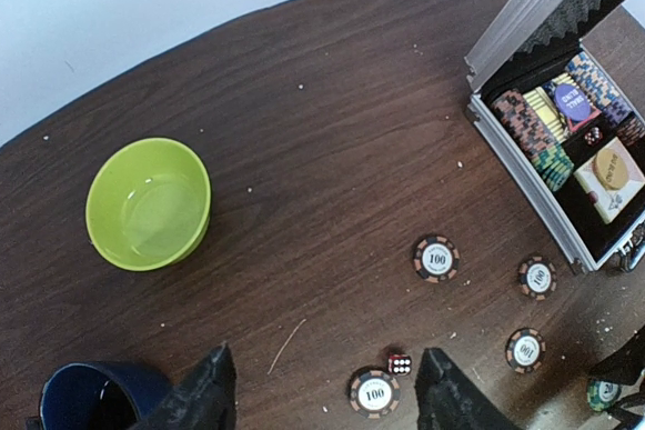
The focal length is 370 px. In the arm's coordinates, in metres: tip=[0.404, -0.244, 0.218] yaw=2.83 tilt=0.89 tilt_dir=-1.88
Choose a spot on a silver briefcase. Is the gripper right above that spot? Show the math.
Silver briefcase: at (562, 127)
Spot straight below the gripper: (327, 355)
Offset right in the image ~ 0.246 m
Offset up in the image ~ 0.201 m
Image right, in the arm's axes = (cos(yaw), sin(yaw)) = (cos(2.83), sin(2.83)) = (-0.952, 0.307)
Image up, in the arm's axes = (-sin(yaw), cos(yaw)) = (-0.307, -0.952)
Move = offset right * image right + offset up * image up = 0.246 * (-0.952, 0.307) + 0.201 * (-0.307, -0.952) = (-0.296, -0.116) m
Goal = tip + move = (0.404, -0.244) + (-0.296, -0.116) = (0.108, -0.360) m
Length of the move = sqrt((-0.296)**2 + (-0.116)**2) = 0.318 m
Lined up (within 0.02 m)? 0.318 >= 0.02, so no
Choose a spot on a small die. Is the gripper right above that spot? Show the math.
Small die: at (399, 362)
Spot straight below the gripper: (327, 355)
Offset right in the image ~ 0.058 m
Offset up in the image ~ -0.007 m
Image right, in the arm's axes = (cos(yaw), sin(yaw)) = (cos(2.83), sin(2.83)) = (-0.952, 0.307)
Image up, in the arm's axes = (-sin(yaw), cos(yaw)) = (-0.307, -0.952)
Move = offset right * image right + offset up * image up = 0.058 * (-0.952, 0.307) + (-0.007) * (-0.307, -0.952) = (-0.053, 0.024) m
Goal = tip + move = (0.404, -0.244) + (-0.053, 0.024) = (0.351, -0.220) m
Length of the move = sqrt((-0.053)**2 + 0.024**2) = 0.058 m
Lined up (within 0.02 m)? 0.058 >= 0.02, so no
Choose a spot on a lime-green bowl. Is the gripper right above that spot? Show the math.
Lime-green bowl: at (148, 208)
Spot straight below the gripper: (327, 355)
Offset right in the image ~ -0.162 m
Offset up in the image ~ 0.119 m
Image right, in the arm's axes = (cos(yaw), sin(yaw)) = (cos(2.83), sin(2.83)) = (-0.952, 0.307)
Image up, in the arm's axes = (-sin(yaw), cos(yaw)) = (-0.307, -0.952)
Move = offset right * image right + offset up * image up = -0.162 * (-0.952, 0.307) + 0.119 * (-0.307, -0.952) = (0.118, -0.163) m
Goal = tip + move = (0.404, -0.244) + (0.118, -0.163) = (0.522, -0.407) m
Length of the move = sqrt(0.118**2 + (-0.163)**2) = 0.201 m
Lined up (within 0.02 m)? 0.201 >= 0.02, so no
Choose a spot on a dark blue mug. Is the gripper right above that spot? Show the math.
Dark blue mug: at (91, 396)
Spot straight below the gripper: (327, 355)
Offset right in the image ~ -0.191 m
Offset up in the image ~ -0.054 m
Image right, in the arm's axes = (cos(yaw), sin(yaw)) = (cos(2.83), sin(2.83)) = (-0.952, 0.307)
Image up, in the arm's axes = (-sin(yaw), cos(yaw)) = (-0.307, -0.952)
Move = offset right * image right + offset up * image up = -0.191 * (-0.952, 0.307) + (-0.054) * (-0.307, -0.952) = (0.198, -0.007) m
Goal = tip + move = (0.404, -0.244) + (0.198, -0.007) = (0.602, -0.251) m
Length of the move = sqrt(0.198**2 + (-0.007)**2) = 0.198 m
Lined up (within 0.02 m)? 0.198 >= 0.02, so no
